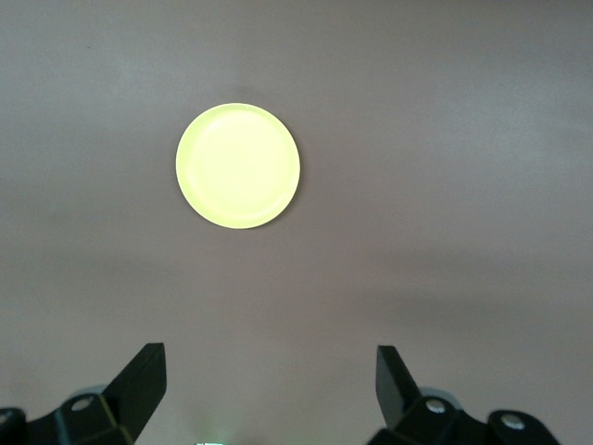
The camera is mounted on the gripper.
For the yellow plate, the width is 18 centimetres.
